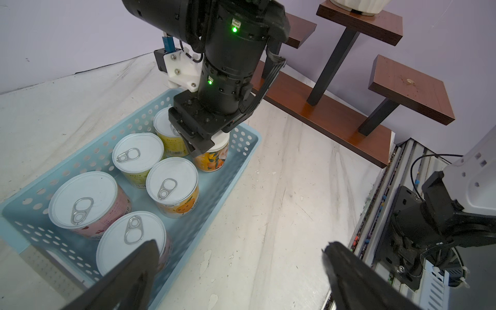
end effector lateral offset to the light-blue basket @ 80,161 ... Left by 9 inches.
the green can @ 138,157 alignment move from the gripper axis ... Left by 7 inches, down by 2 inches.
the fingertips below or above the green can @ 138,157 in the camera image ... Below.
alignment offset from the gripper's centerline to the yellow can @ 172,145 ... Left by 5 inches, down by 2 inches.
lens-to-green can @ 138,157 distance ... 11 inches.
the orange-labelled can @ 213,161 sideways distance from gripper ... Left by 2 inches.
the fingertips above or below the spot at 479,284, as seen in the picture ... Above.
